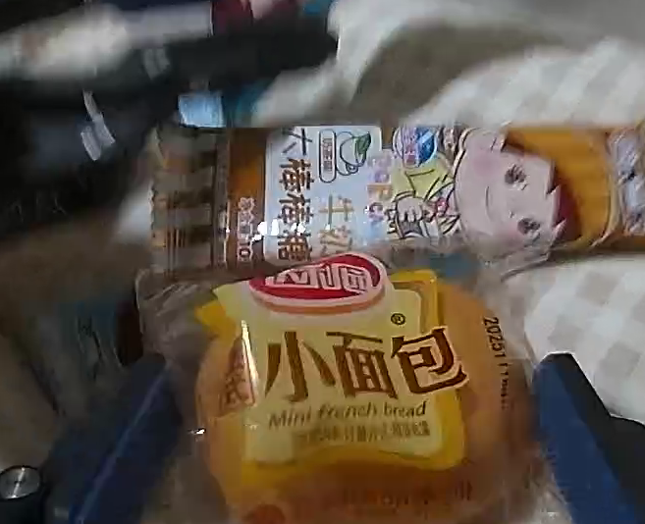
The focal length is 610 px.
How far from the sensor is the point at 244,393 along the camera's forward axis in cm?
10.0

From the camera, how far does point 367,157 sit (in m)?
0.147

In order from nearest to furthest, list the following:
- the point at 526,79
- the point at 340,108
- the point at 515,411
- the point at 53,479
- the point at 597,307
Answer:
1. the point at 53,479
2. the point at 515,411
3. the point at 597,307
4. the point at 526,79
5. the point at 340,108

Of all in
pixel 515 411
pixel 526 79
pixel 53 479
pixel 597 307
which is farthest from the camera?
pixel 526 79

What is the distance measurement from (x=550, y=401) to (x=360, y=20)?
0.515 feet

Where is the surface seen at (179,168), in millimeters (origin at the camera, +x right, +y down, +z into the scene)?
(-36, -23, 148)

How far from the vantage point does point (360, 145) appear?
0.484ft

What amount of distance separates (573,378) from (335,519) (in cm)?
4.8

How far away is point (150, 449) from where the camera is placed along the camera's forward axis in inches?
3.67

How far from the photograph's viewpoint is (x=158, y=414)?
98mm

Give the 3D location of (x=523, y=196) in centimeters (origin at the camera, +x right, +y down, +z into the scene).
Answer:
(4.9, -1.5, 14.0)

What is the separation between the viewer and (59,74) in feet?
0.398

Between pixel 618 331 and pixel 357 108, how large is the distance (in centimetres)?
10.4

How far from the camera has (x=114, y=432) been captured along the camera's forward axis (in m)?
0.088

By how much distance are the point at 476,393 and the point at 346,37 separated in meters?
0.143

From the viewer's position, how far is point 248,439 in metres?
0.098

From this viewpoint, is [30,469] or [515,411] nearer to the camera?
[30,469]

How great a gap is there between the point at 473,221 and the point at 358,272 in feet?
0.138

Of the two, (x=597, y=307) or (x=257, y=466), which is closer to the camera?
(x=257, y=466)

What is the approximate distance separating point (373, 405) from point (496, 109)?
10.1cm

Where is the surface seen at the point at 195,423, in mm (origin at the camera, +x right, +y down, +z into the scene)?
(-23, 29, 105)

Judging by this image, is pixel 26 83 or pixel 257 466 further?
pixel 26 83

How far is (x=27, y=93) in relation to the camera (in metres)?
0.117
